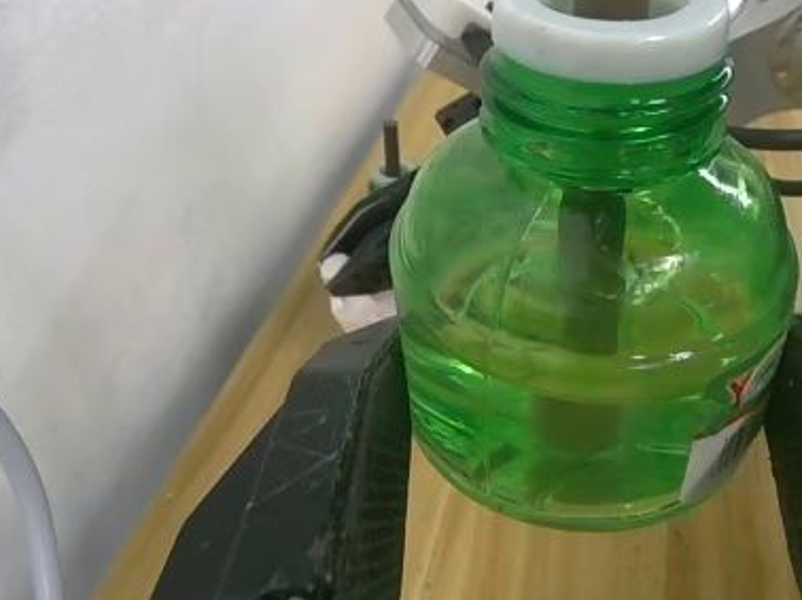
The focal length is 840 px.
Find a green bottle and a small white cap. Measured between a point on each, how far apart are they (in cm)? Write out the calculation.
Green bottle: pixel (593, 257), depth: about 7.8 cm
Small white cap: pixel (537, 30), depth: about 7.1 cm
Gap across the image: about 2.0 cm
Depth gap = 7.8 - 7.1 = 0.7 cm
Distance = sqrt(gap across the image^2 + depth gap^2) = sqrt(2.0^2 + 0.7^2) = 2.1 cm
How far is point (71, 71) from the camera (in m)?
0.26
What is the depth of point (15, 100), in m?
0.23
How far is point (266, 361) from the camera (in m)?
0.35
